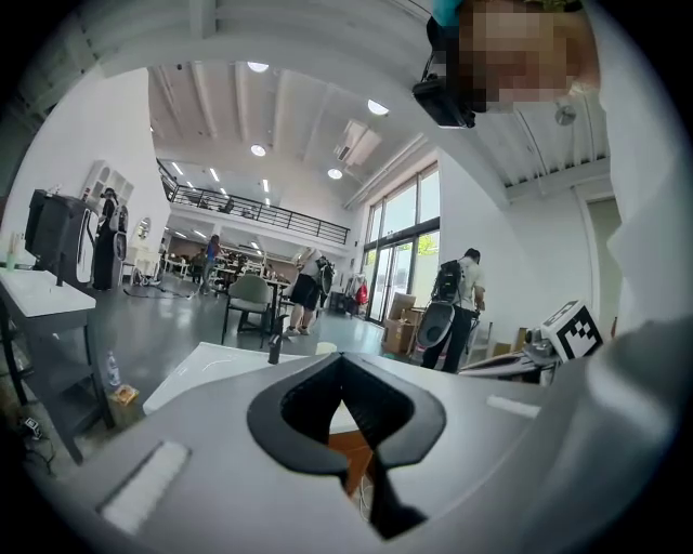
Query: Say whether the point at (x=201, y=213) is located less than 3 metres from the camera that shot this. Reply YES or NO.
Result: NO
Query: Say whether the point at (x=200, y=202) is located less than 3.2 metres from the camera that shot this. Reply YES or NO.
Result: NO
Query: Say whether the point at (x=246, y=213) is located less than 2 metres from the camera that shot this. Reply YES or NO.
Result: NO
Query: Say whether the point at (x=489, y=252) is located less than 0.9 metres from the camera that shot this. Reply YES or NO.
Result: NO
Query: Say whether the point at (x=375, y=155) is located less than 10 metres from the camera that shot this. Reply YES or NO.
Result: YES
